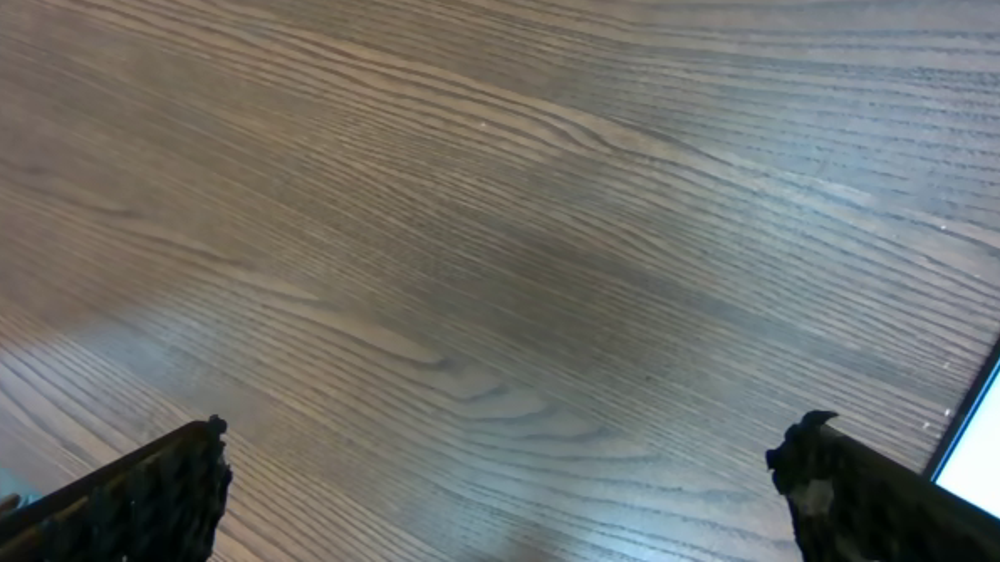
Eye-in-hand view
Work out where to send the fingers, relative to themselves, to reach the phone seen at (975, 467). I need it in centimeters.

Right 23.1 cm, down 12.7 cm and forward 11.6 cm

